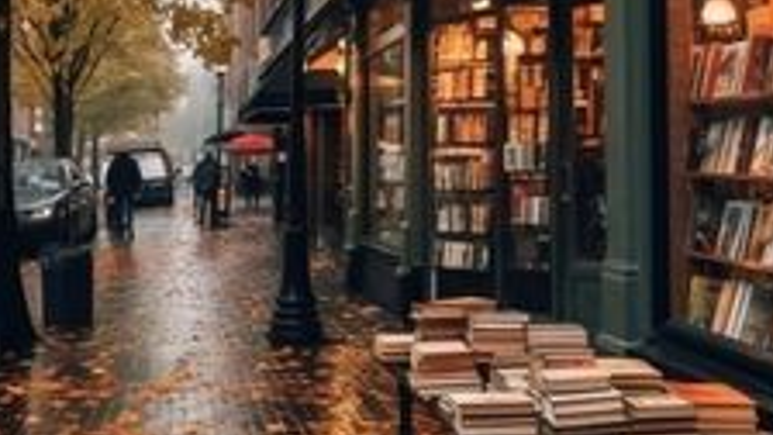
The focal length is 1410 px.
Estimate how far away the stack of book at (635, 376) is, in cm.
473.8
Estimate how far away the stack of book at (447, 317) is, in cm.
641.0
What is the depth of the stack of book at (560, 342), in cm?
576.4
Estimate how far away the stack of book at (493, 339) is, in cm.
604.7
